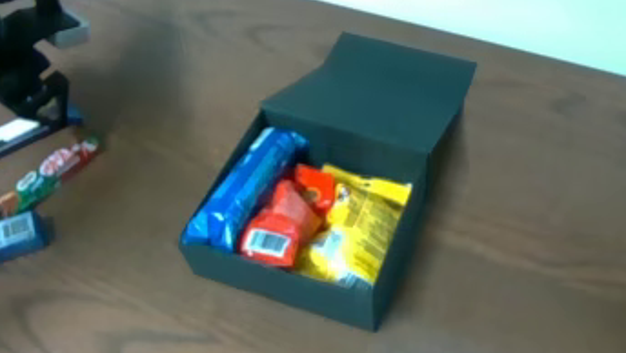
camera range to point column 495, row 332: 56cm
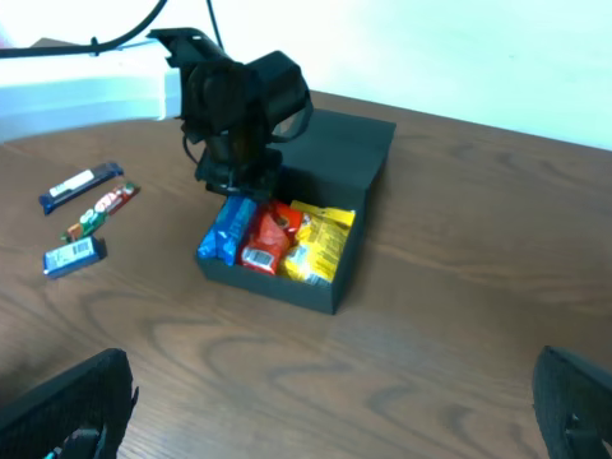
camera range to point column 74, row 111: 32cm
